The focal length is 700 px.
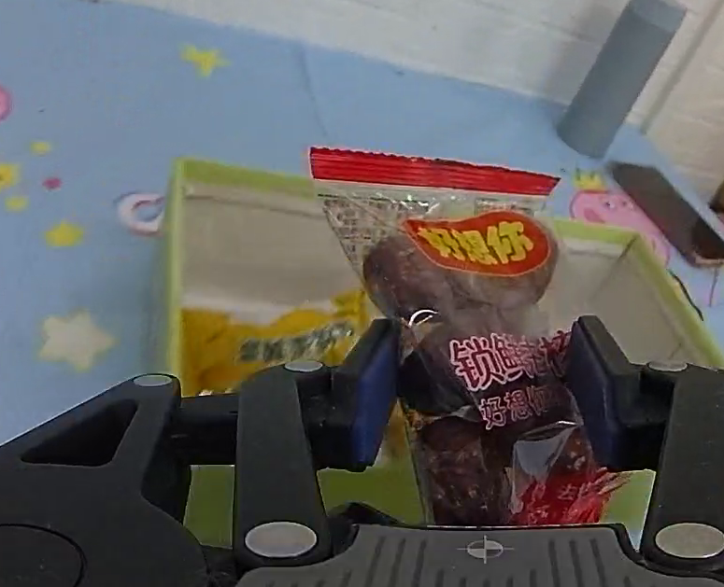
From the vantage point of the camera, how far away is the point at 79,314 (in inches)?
13.51

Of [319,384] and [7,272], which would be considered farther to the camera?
[7,272]

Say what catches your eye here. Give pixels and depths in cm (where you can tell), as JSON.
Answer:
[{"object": "green-rimmed box", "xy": [181, 244]}, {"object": "grey cylinder", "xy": [625, 71], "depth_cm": 63.7}, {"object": "yellow snack bag", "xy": [275, 337], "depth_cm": 31.4}, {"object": "phone", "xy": [676, 211], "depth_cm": 65.7}]

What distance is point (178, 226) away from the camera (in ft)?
0.933

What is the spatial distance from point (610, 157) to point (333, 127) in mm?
329

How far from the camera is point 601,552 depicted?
63 millimetres

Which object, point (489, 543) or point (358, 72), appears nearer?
point (489, 543)

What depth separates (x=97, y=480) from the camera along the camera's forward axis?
0.253 ft

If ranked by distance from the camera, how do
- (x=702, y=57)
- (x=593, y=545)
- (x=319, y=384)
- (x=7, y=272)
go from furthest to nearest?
1. (x=702, y=57)
2. (x=7, y=272)
3. (x=319, y=384)
4. (x=593, y=545)

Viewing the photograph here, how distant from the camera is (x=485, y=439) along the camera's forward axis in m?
0.134

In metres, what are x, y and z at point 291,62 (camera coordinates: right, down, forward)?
(-0.068, -0.208, 0.610)

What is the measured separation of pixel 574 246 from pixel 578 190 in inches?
9.52

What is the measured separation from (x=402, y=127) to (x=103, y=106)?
0.261m

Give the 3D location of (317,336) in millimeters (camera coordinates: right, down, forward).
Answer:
(-20, 20, 315)

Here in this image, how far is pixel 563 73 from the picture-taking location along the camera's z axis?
2.420ft

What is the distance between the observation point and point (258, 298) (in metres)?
0.382

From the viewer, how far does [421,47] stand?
0.679 m

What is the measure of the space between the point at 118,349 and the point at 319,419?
259mm
